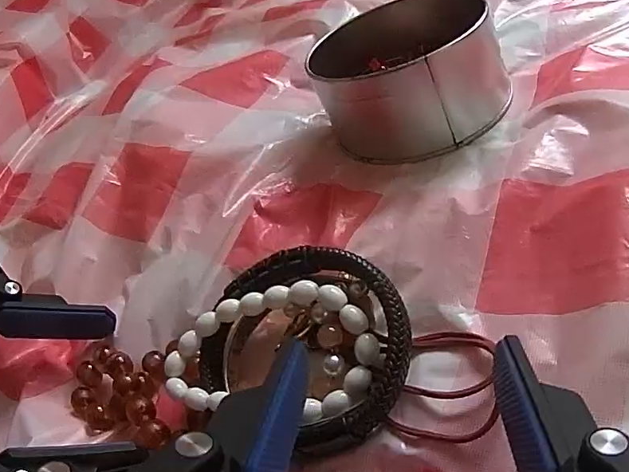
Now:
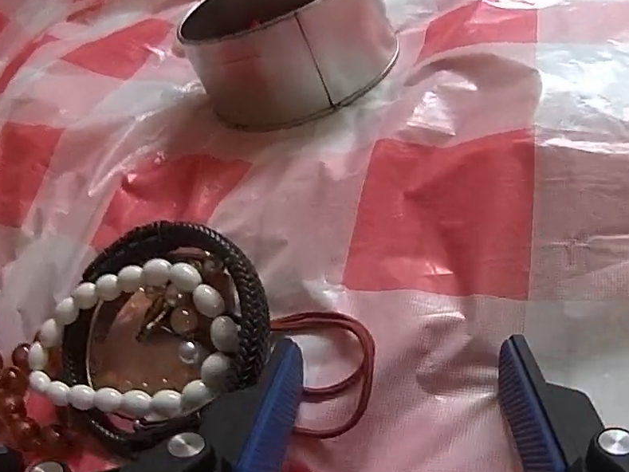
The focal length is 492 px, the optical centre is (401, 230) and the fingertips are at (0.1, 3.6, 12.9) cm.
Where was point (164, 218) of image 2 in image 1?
[305, 242]
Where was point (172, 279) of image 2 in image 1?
[319, 299]
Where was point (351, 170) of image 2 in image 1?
[482, 206]
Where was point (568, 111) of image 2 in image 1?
out of view
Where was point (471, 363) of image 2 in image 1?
[586, 376]
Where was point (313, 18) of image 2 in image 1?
[440, 63]
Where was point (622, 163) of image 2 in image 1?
out of view
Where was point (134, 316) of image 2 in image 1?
[271, 331]
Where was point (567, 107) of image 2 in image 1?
out of view
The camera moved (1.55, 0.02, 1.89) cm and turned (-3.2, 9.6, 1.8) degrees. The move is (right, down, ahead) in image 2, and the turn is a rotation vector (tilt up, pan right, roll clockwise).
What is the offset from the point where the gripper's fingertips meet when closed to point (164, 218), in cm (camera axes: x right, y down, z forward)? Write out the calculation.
Match in image 1: (305, 242)
Lens distortion: too large to triangulate
Depth by eye ≈ 17.2 cm
Right of the camera ≈ -9.0 cm
Down from the camera ≈ -0.5 cm
From the fingertips = (right, down, depth) - fingertips = (-9.0, -0.5, 17.2) - (0.1, 3.6, 12.9) = (-9.1, -4.1, 4.3) cm
If I closed now, would that point be between the fingertips? no
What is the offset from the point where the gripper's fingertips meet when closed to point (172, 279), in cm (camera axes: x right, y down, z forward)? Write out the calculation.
Match in image 1: (319, 299)
Lens distortion: too large to triangulate
Depth by eye ≈ 13.4 cm
Right of the camera ≈ -6.8 cm
Down from the camera ≈ 1.4 cm
From the fingertips = (right, down, depth) - fingertips = (-6.8, 1.4, 13.4) - (0.1, 3.6, 12.9) = (-6.9, -2.2, 0.5) cm
If I closed now, would that point be between the fingertips? no
